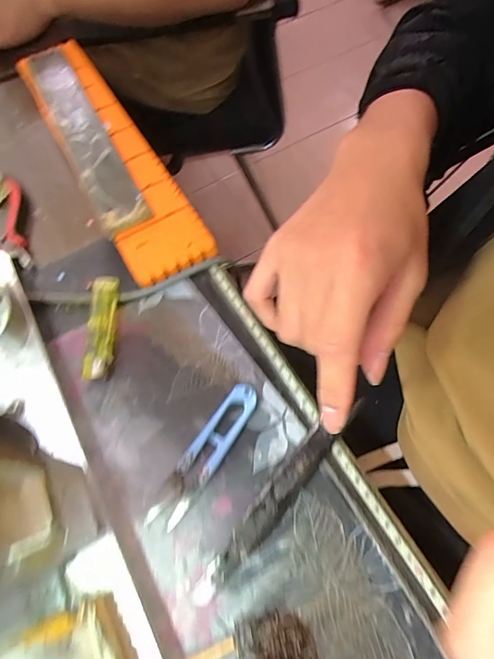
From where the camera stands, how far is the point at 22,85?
44.0 cm

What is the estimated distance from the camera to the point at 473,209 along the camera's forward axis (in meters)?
0.26

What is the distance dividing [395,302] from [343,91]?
1.59m

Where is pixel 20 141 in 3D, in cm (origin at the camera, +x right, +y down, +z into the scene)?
(-22.7, -18.8, 40.7)

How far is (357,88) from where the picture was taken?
5.030 feet

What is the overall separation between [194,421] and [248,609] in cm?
11.4

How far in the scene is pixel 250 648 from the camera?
22.5cm

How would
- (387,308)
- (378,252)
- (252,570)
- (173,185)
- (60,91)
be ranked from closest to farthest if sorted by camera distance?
(378,252) → (387,308) → (252,570) → (173,185) → (60,91)

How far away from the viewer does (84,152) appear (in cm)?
37.7

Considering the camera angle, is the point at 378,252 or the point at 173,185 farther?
the point at 173,185

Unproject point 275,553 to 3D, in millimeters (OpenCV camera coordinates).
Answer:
(17, 135, 245)

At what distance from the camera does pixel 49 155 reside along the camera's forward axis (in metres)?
0.39

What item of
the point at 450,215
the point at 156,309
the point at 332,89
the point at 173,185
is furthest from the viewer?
the point at 332,89

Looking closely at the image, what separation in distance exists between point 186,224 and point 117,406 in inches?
6.23

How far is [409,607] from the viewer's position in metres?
0.23

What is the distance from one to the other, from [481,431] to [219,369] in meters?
0.22

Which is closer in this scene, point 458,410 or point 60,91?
point 458,410

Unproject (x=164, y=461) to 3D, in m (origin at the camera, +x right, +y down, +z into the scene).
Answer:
(-0.055, 0.088, 0.270)

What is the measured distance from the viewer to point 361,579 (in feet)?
0.78

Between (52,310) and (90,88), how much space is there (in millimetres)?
253

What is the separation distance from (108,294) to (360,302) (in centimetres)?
20.8

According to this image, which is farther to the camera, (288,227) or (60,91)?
(60,91)

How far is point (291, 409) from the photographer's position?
0.928 feet
